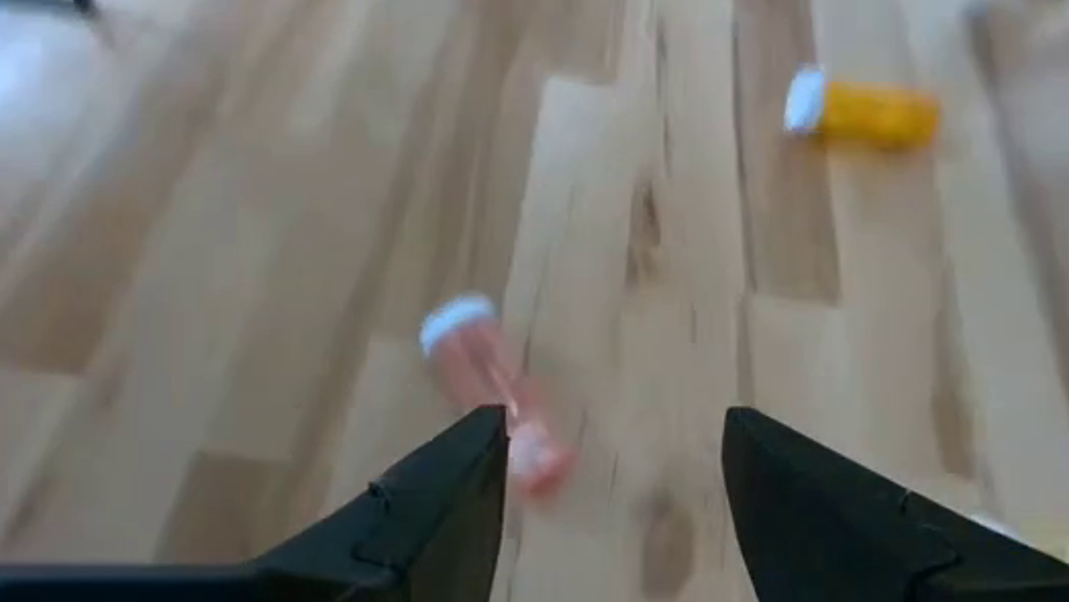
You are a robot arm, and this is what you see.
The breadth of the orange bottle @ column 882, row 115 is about 0.022 m.
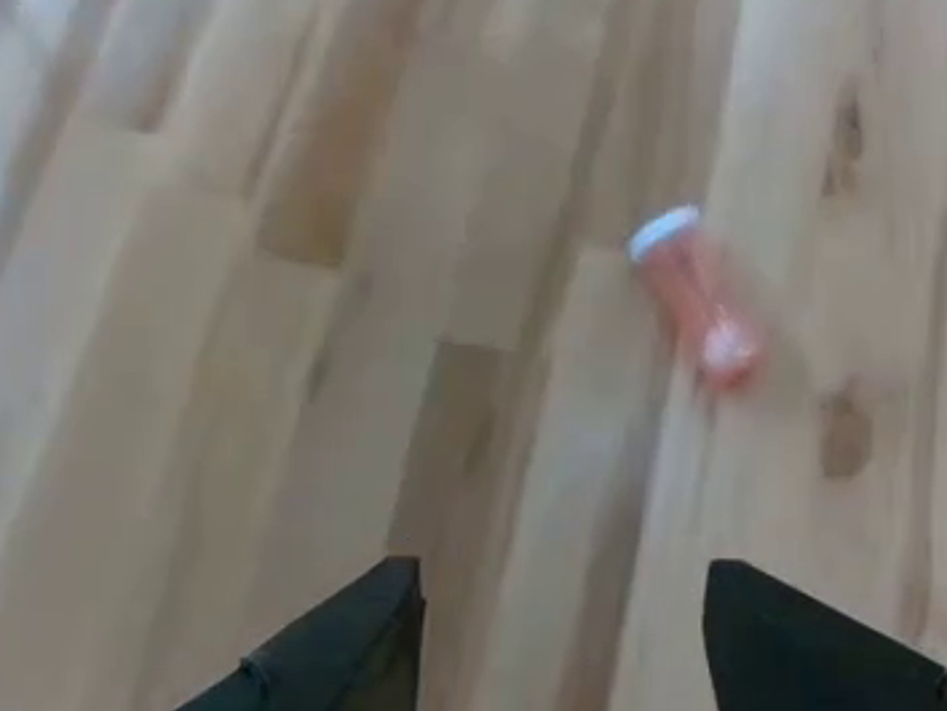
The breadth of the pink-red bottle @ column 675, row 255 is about 0.026 m.
